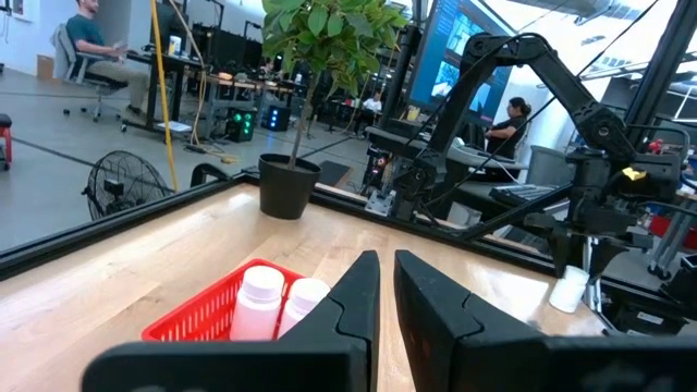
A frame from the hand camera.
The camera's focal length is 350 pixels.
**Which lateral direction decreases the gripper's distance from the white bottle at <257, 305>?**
left

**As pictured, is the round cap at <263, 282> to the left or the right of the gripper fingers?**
left

